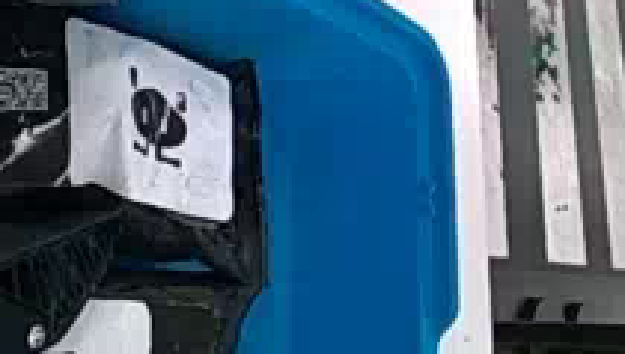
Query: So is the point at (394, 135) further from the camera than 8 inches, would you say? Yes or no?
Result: yes
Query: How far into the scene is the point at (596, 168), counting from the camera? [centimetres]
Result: 294.5
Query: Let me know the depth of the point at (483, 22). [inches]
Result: 87.5
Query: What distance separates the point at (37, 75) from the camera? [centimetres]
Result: 17.7
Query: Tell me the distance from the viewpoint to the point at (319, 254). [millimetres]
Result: 283
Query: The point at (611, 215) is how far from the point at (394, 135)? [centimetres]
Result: 308.8
